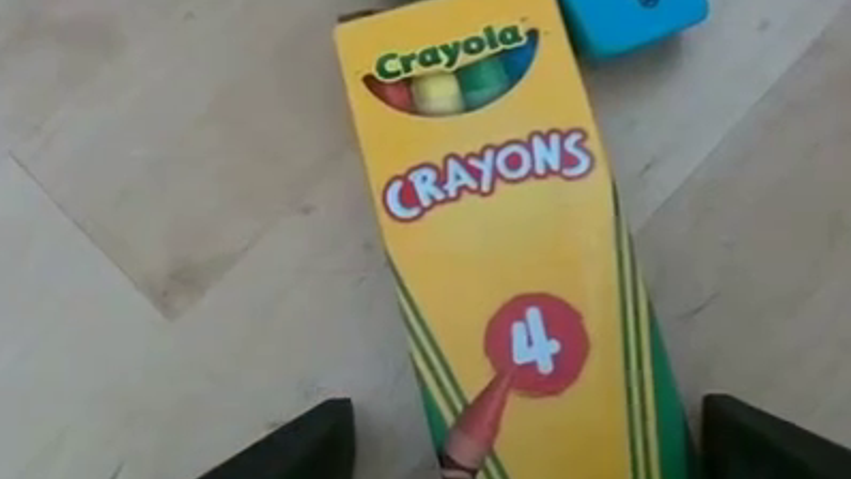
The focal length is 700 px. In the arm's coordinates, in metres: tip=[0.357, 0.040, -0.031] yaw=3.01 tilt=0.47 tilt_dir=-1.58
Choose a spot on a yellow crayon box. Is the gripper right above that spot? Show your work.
Yellow crayon box: pixel (518, 315)
Spot straight below the gripper: (522, 421)
Error right in the image ~ -0.001 m
Error up in the image ~ 0.015 m
Image right, in the arm's axes = (cos(yaw), sin(yaw)) = (cos(3.01), sin(3.01)) = (-0.991, 0.131)
Image up, in the arm's axes = (-sin(yaw), cos(yaw)) = (-0.131, -0.991)
Move = error right * image right + error up * image up = -0.001 * (-0.991, 0.131) + 0.015 * (-0.131, -0.991) = (-0.001, -0.015) m
New position = tip + move = (0.357, 0.040) + (-0.001, -0.015) = (0.356, 0.025) m
Length of the move = sqrt((-0.001)**2 + (-0.015)**2) = 0.015 m
Lined up (within 0.02 m)? 0.015 < 0.02, so yes
